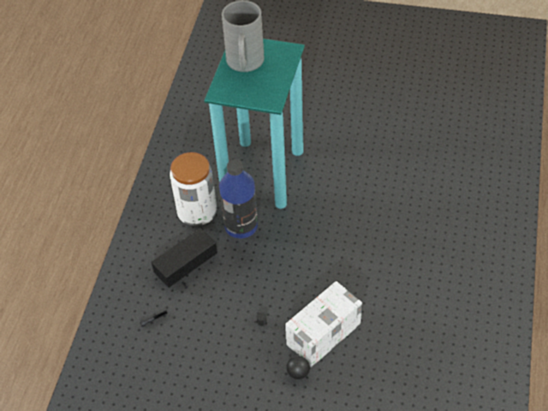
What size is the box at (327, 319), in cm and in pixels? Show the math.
Real size ≈ 14.7 cm
Endpoints: (293, 349), (354, 296)
Size in the image = √((354 - 293)² + (349 - 296)²) = 81 px
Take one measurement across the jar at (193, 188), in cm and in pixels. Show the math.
Real size ≈ 7.7 cm
Endpoints: (174, 192), (213, 185)
Size in the image = √((213 - 174)² + (192 - 185)²) = 40 px
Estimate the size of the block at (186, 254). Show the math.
Real size ≈ 12.8 cm
Endpoints: (158, 276), (210, 238)
Size in the image = √((210 - 158)² + (276 - 238)²) = 64 px
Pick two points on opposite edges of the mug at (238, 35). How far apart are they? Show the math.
Real size ≈ 6.9 cm
Endpoints: (224, 37), (262, 34)
Size in the image = √((262 - 224)² + (37 - 34)²) = 38 px
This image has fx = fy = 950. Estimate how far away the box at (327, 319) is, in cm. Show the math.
Depth = focal length × real size / size in the image = 950 × 14.7 / 81 = 172.4 cm
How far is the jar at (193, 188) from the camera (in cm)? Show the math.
Depth = focal length × real size / size in the image = 950 × 7.7 / 40 = 182.9 cm
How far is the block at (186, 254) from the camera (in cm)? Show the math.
Depth = focal length × real size / size in the image = 950 × 12.8 / 64 = 190.0 cm
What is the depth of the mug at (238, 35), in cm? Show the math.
Depth = focal length × real size / size in the image = 950 × 6.9 / 38 = 172.5 cm
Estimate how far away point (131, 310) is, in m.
1.823
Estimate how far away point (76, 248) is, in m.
2.850
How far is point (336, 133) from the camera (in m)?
2.085
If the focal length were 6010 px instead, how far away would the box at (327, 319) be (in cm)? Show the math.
Depth = focal length × real size / size in the image = 6010 × 14.7 / 81 = 1090.7 cm
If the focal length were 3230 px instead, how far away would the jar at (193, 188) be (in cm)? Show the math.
Depth = focal length × real size / size in the image = 3230 × 7.7 / 40 = 621.8 cm
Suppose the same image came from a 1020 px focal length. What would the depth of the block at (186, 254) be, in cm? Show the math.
Depth = focal length × real size / size in the image = 1020 × 12.8 / 64 = 204.0 cm
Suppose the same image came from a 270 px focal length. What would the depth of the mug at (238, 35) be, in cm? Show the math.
Depth = focal length × real size / size in the image = 270 × 6.9 / 38 = 49.0 cm
